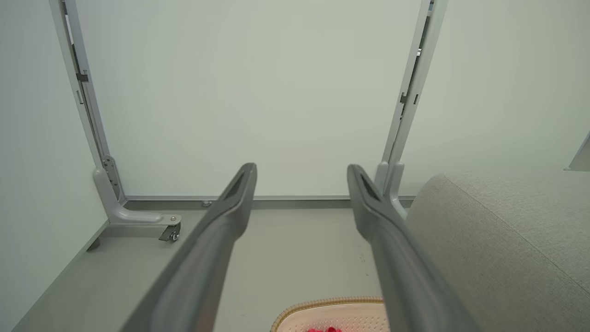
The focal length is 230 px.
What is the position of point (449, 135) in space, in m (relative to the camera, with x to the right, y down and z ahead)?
(0.592, -0.089, 0.853)

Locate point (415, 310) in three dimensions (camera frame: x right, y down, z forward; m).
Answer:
(0.029, 0.037, 0.053)

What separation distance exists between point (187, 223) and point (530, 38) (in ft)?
4.472

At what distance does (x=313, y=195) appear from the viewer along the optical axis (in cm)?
89.5

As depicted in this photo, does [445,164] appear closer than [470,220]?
No

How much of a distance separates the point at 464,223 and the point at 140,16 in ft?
3.100

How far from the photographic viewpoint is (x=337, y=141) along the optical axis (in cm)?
80.8

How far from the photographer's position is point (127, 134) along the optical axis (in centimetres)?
69.9

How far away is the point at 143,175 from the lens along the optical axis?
766mm

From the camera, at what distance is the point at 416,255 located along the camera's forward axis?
64mm

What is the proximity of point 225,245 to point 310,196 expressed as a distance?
2.736ft

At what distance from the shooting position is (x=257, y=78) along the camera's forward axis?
2.235ft

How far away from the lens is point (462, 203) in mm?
522

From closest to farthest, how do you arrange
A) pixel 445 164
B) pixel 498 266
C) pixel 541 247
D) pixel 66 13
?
1. pixel 541 247
2. pixel 498 266
3. pixel 66 13
4. pixel 445 164

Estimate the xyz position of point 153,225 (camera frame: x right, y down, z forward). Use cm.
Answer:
(-44.6, 21.1, 70.2)

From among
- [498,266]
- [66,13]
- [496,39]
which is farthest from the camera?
[496,39]

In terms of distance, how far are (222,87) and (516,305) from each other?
2.709 ft

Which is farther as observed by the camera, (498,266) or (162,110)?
(162,110)

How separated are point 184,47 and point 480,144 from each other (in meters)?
1.116

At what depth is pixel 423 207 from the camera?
2.076 ft

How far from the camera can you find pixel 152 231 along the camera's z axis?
0.733 meters

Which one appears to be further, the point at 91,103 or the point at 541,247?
the point at 91,103

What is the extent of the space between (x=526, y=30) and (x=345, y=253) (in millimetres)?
967
